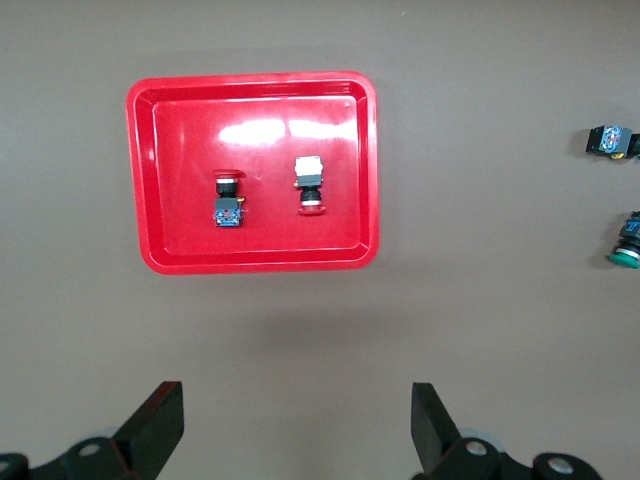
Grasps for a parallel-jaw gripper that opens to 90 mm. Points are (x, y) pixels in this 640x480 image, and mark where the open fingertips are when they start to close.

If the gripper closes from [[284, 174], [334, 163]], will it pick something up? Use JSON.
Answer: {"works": true}

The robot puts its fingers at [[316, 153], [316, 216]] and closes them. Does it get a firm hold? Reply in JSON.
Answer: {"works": true}

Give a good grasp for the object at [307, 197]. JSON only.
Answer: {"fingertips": [[288, 187], [329, 183]]}

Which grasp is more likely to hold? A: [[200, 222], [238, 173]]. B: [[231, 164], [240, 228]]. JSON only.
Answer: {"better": "B", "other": "slips"}

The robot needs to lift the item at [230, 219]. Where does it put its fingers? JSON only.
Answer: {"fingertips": [[211, 197], [252, 197]]}

